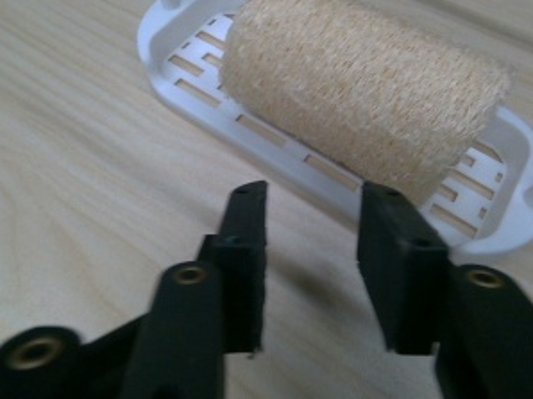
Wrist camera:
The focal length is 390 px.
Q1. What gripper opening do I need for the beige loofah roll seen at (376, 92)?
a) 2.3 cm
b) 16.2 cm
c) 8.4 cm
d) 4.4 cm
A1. d)

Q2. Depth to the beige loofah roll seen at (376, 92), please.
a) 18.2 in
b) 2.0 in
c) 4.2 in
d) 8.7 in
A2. c)

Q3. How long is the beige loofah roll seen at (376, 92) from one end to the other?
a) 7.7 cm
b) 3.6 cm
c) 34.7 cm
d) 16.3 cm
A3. a)

